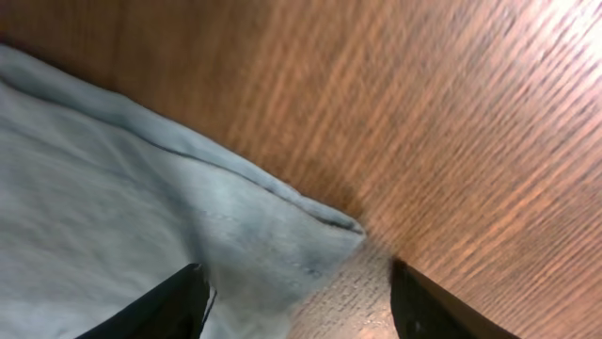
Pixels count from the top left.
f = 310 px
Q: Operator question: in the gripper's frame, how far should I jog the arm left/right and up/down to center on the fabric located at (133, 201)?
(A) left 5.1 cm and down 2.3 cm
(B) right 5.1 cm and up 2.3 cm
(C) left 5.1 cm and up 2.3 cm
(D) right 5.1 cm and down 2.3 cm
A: C
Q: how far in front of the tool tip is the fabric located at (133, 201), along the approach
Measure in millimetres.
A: 9 mm
